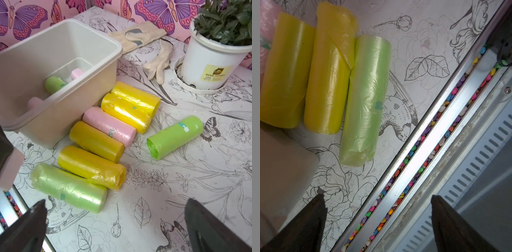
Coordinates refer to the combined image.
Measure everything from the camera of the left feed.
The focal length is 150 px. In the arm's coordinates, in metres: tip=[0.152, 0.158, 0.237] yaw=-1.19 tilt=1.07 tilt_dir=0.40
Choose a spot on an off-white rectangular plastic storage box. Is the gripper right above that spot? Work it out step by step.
Off-white rectangular plastic storage box: pixel (52, 120)
Where the gripper would land: (122, 226)
Offset right in the picture ≈ -0.139 m
Offset up in the picture ≈ 0.164 m
Picture right, in the arm's axes = (cos(yaw), sin(yaw)) = (cos(-1.19), sin(-1.19)) = (0.372, -0.928)
Picture up, in the arm's axes = (-sin(yaw), cos(yaw)) = (0.928, 0.372)
Move = offset right × picture right + offset up × picture up = -0.139 × (0.372, -0.928) + 0.164 × (0.928, 0.372) = (0.100, 0.190) m
Goal = tip + move = (0.152, 0.158) + (0.100, 0.190) = (0.252, 0.348) m
Distance to move = √(0.100² + 0.190²) = 0.215 m
Lined up (within 0.02 m)? 0.215 ≥ 0.02, so no
